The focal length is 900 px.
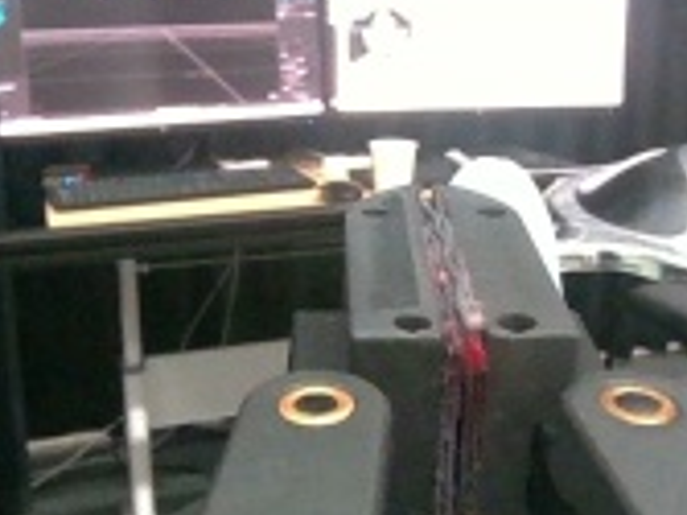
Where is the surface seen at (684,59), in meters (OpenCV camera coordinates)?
(0.901, -0.521, 2.341)

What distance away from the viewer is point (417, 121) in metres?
1.812

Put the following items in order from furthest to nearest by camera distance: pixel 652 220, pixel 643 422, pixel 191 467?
1. pixel 191 467
2. pixel 652 220
3. pixel 643 422

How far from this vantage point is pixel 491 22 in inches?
67.79

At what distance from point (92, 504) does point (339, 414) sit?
199.0 cm

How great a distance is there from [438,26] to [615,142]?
842 millimetres

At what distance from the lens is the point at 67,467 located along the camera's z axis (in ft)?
6.714

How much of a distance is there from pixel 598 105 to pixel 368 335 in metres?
1.879

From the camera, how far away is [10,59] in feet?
4.716

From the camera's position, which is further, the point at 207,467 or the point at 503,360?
the point at 207,467

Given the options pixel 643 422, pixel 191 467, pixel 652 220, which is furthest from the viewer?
pixel 191 467

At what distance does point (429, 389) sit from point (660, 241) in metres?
0.047

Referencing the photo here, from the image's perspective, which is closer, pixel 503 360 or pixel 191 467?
pixel 503 360

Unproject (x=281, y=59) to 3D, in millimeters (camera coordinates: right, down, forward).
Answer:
(-110, -355, 1597)

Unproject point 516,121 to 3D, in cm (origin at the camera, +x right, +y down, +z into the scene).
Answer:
(37.5, -29.5, 193.2)

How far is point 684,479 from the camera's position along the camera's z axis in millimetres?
65

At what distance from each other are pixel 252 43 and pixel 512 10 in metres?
0.524

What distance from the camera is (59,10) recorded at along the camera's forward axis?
1.447 meters

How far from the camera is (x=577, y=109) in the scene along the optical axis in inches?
72.57

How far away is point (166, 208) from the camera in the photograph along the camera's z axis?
134.6 centimetres

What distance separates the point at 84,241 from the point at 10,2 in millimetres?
587

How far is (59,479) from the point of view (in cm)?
200.8

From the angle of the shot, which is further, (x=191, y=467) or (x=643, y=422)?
(x=191, y=467)
